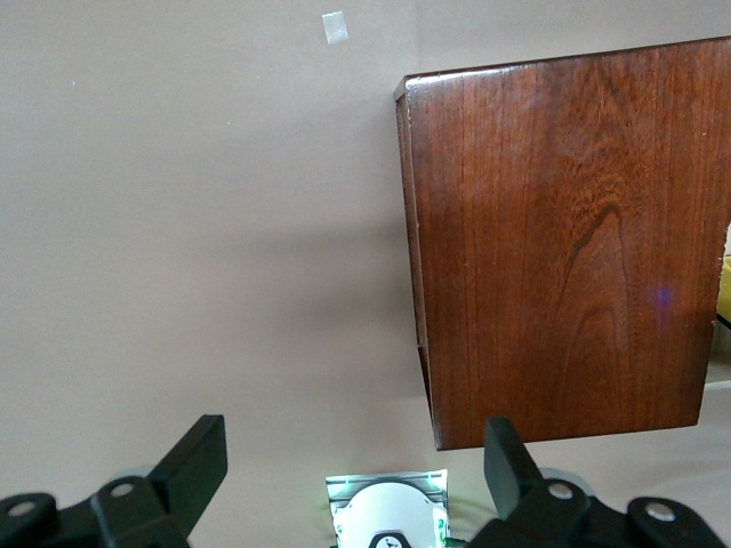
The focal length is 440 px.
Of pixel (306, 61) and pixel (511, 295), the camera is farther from pixel (306, 61).
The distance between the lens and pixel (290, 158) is 547 mm.
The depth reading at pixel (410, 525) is 612 mm.
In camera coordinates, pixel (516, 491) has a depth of 114 mm.
